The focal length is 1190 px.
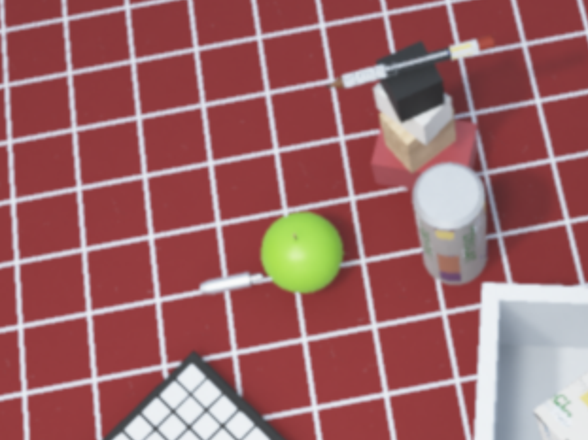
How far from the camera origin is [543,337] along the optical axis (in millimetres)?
919

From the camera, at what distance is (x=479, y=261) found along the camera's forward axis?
0.949 metres

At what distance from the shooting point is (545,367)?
937mm

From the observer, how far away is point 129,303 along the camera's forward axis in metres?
1.021

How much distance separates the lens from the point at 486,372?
0.825 m
